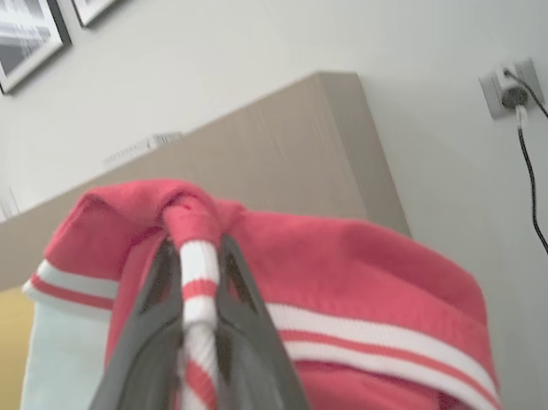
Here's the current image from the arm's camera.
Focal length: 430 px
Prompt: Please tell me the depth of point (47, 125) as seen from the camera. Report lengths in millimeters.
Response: 1492

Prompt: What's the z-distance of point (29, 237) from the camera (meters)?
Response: 1.284

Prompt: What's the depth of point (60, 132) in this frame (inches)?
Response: 57.8

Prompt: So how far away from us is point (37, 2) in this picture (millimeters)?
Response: 1363

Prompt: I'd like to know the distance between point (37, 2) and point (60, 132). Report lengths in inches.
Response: 17.7

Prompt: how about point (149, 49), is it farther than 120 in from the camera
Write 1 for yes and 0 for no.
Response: 0

